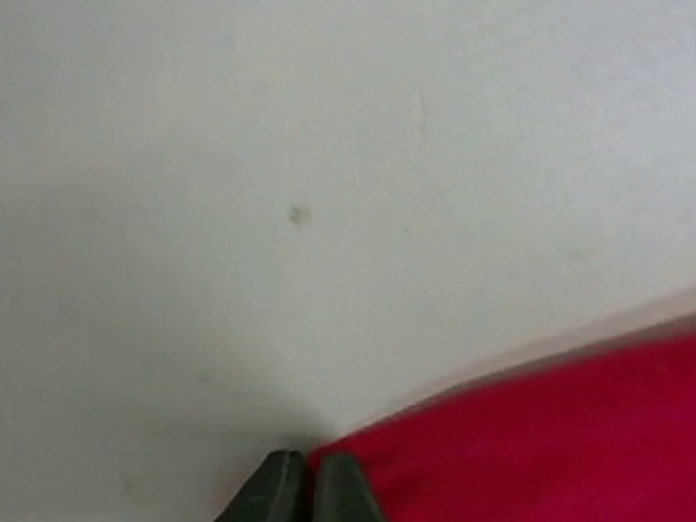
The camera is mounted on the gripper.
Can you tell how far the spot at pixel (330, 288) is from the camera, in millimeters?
133 mm.
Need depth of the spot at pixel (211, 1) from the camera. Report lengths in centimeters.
11 cm.
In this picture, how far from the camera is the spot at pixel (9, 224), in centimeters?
12 cm.
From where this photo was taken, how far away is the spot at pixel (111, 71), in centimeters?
12 cm.
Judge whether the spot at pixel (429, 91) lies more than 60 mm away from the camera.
Yes.
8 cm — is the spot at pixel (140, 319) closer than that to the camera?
No.
